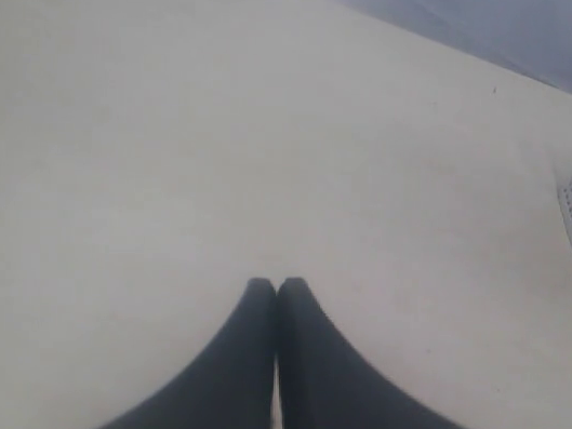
### Distance of the table near (98,166) from the lens (centimeters)? Tell me briefly.
Close to 32.9 cm.

### For point (76,50) and point (209,287), whose distance to the camera is larger? Tell me briefly.
Point (76,50) is further.

### From this vantage point, how far off is point (264,392) (centimeters)? Tell me briefly.
7.1 cm.

### which is deeper point (441,72) or point (102,425)
Tell me briefly.
It's point (441,72).

### What's the distance to point (475,148) from the camera position (centimeters)? Tell me briefly.
I'd estimate 50.1 cm.

### Tell me the distance from the viewpoint to point (355,107). Use centimeters. Tell me briefly.
About 48.1 cm from the camera.

